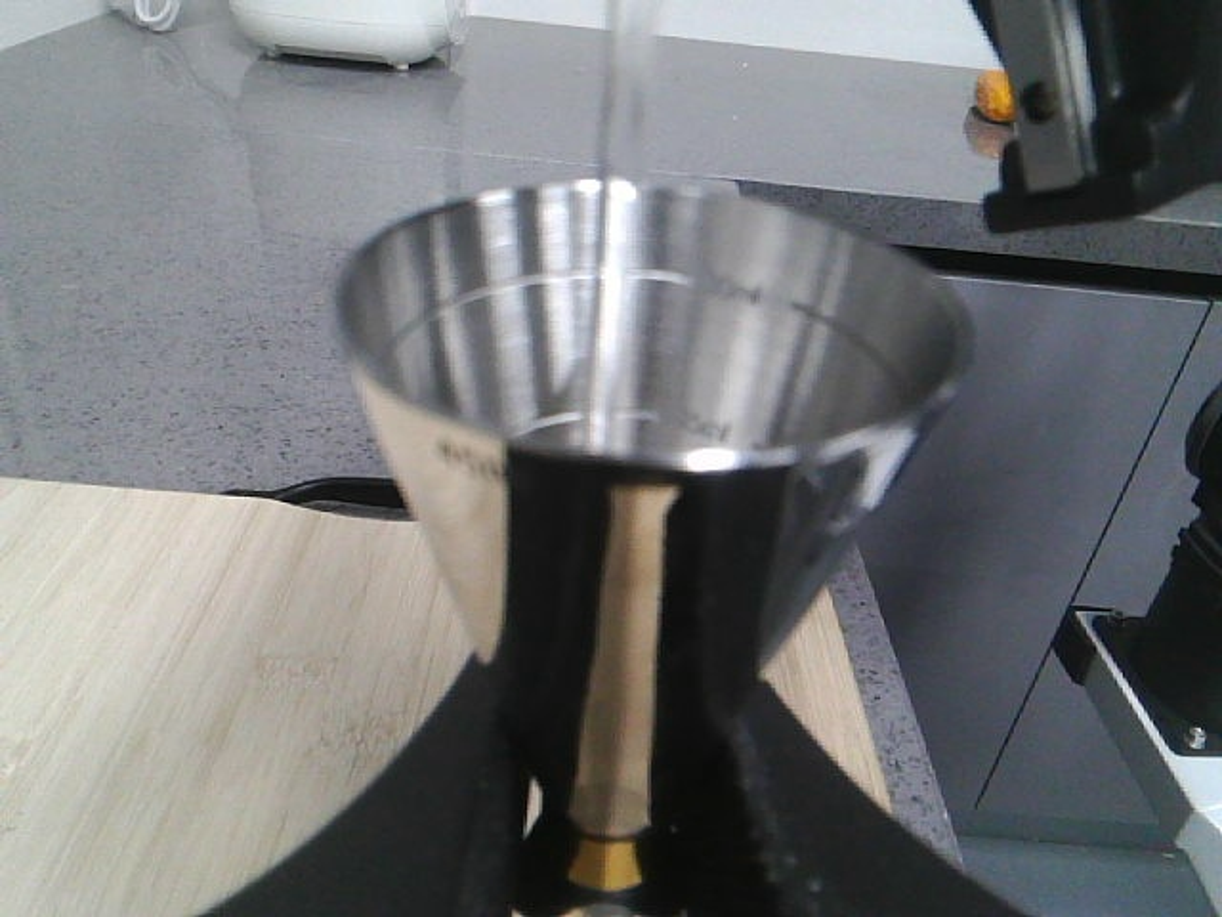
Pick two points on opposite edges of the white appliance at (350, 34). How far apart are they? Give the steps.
True span ≈ 19.3 cm
Endpoints: (247, 34), (457, 34)
Apparent span = 457 - 247 = 210 px
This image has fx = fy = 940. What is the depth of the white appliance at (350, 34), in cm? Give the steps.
Distance from the camera = focal length · true span / apparent span = 940 · 19.3 / 210 = 86.4 cm
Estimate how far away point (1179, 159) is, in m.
0.102
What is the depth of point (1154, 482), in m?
0.886
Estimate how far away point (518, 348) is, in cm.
9.5
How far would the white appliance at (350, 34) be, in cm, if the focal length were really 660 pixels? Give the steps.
Distance from the camera = focal length · true span / apparent span = 660 · 19.3 / 210 = 60.7 cm
